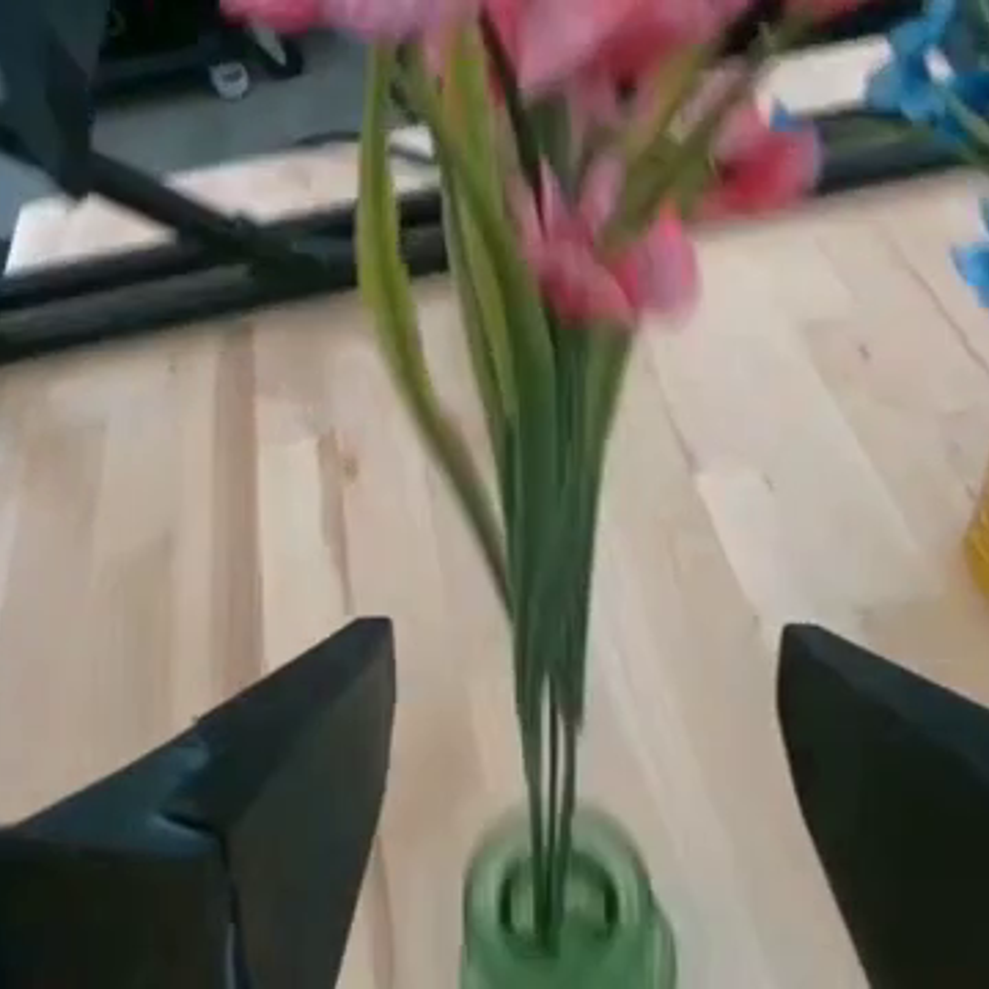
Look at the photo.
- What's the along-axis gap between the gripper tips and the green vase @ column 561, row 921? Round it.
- Roughly 0.08 meters.
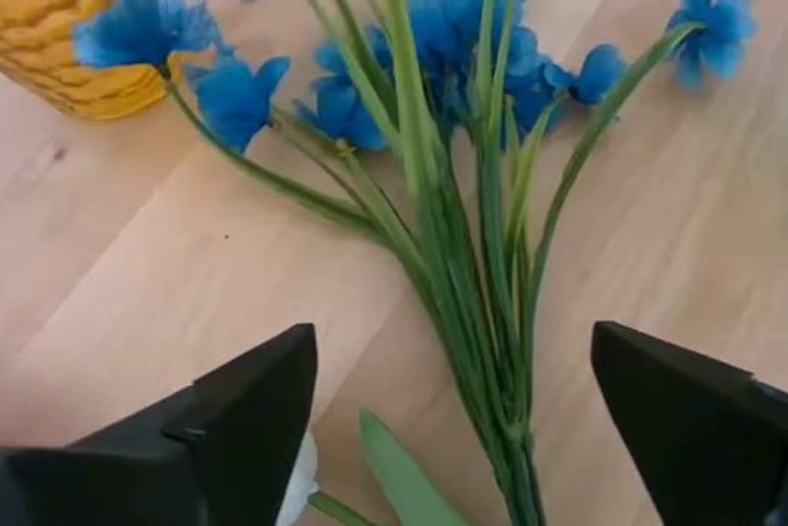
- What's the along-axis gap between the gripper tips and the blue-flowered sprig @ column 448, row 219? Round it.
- Roughly 0.03 meters.
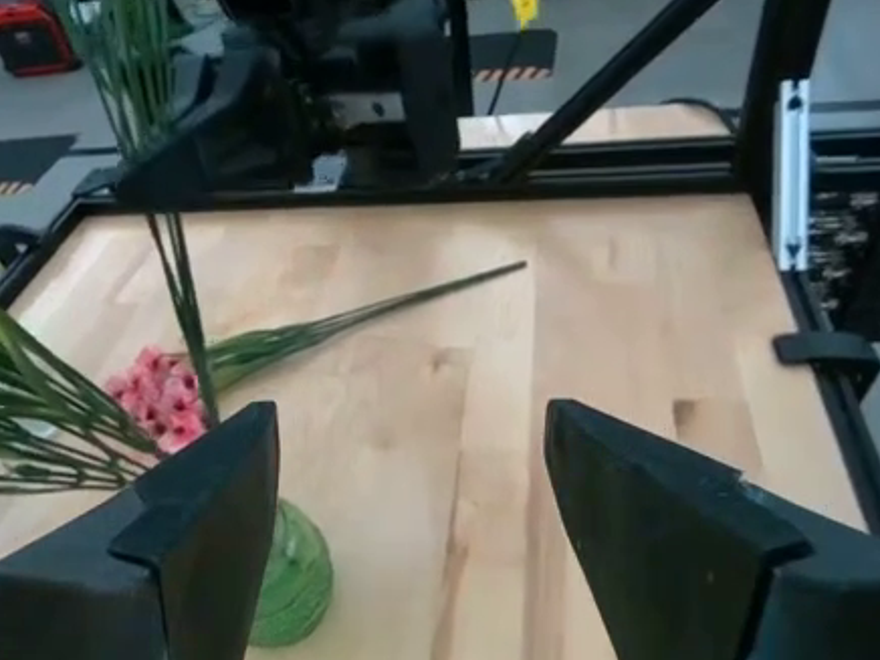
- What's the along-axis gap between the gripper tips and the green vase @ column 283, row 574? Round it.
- Roughly 0.18 meters.
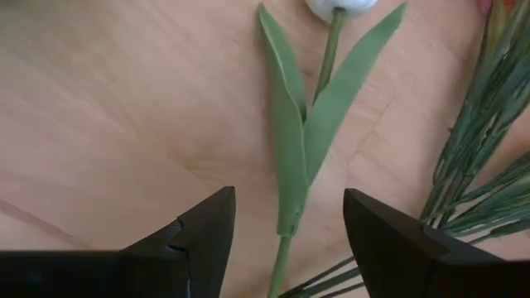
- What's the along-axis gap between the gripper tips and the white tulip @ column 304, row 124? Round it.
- Roughly 0.01 meters.
